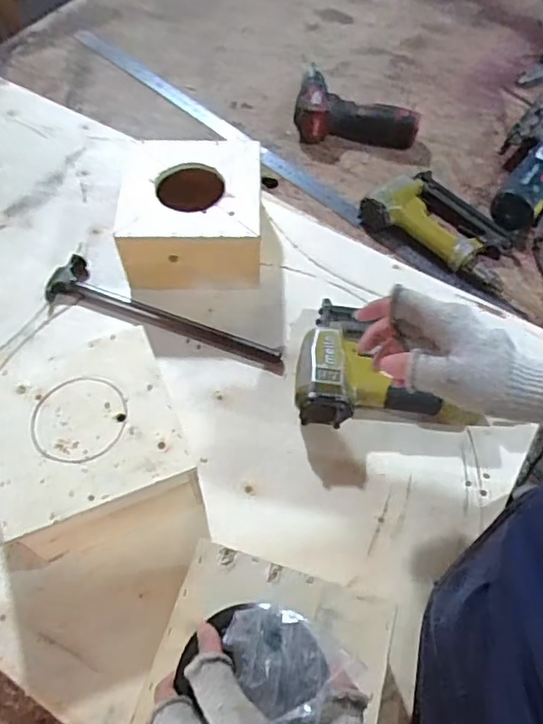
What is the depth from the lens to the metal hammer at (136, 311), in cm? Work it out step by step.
Opposite edges: (48, 281), (280, 352)
True size across the line of sight: about 29.5 cm
Size in the image = sqrt((280 - 48)^2 + (352 - 281)^2) = 243 px
Focal length: about 570 px
Depth = focal length * true size / size in the image = 570 * 29.5 / 243 = 69.2 cm
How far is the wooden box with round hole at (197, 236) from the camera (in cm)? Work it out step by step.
Opposite edges: (187, 140), (187, 289)
True size across the line of sight: about 19.1 cm
Size in the image = 289 - 140 = 149 px
Depth = focal length * true size / size in the image = 570 * 19.1 / 149 = 73.1 cm
